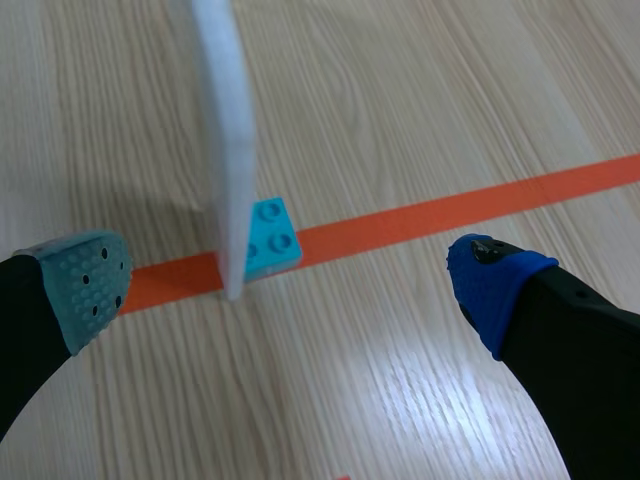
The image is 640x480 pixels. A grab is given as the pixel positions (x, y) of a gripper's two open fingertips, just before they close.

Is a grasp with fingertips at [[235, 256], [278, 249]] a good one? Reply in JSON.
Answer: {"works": false, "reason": "too_narrow"}

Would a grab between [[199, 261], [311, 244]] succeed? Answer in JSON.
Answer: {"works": true}

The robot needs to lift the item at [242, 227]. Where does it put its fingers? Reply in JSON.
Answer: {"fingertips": [[240, 203], [274, 291]]}

